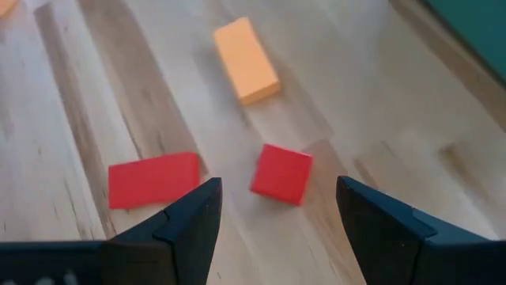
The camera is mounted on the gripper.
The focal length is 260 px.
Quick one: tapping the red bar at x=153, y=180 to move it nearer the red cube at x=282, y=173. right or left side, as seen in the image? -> left
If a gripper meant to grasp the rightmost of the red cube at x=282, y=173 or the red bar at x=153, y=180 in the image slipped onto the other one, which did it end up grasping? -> the red bar
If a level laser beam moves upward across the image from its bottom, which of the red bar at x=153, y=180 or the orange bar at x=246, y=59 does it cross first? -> the red bar
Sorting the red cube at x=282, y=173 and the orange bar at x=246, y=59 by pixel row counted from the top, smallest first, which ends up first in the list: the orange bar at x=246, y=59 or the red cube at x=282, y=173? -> the orange bar
